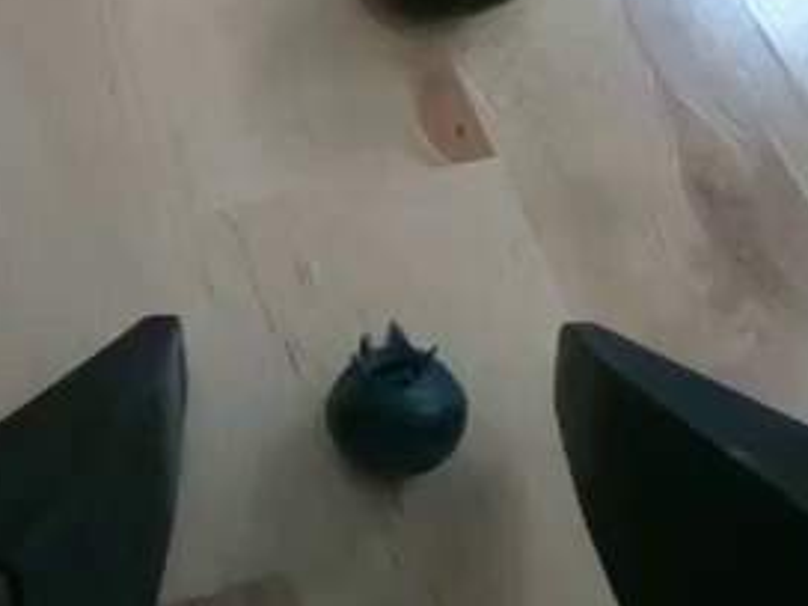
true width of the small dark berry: 15 millimeters
